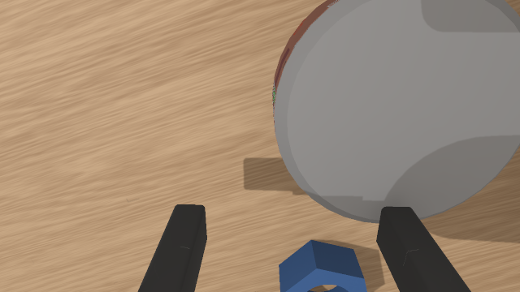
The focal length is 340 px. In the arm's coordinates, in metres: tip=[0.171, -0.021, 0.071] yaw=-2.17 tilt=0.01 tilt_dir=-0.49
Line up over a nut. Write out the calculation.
Nut: at (322, 269)
Spot straight below the gripper: (285, 175)
Offset right in the image ≈ 0.016 m
Offset up in the image ≈ -0.036 m
Image right, in the arm's axes = (cos(yaw), sin(yaw)) = (cos(-2.17), sin(-2.17)) = (-0.564, -0.826)
Image up, in the arm's axes = (-sin(yaw), cos(yaw)) = (0.826, -0.564)
Move = offset right · image right + offset up · image up = 0.016 · (-0.564, -0.826) + (-0.036) · (0.826, -0.564) = (-0.039, 0.007) m
New position = tip + move = (0.171, -0.021) + (-0.039, 0.007) = (0.132, -0.014) m
Distance to move = √((-0.039)² + 0.007²) = 0.040 m
Lined up before moving (within 0.02 m)? 0.040 ≥ 0.02, so no
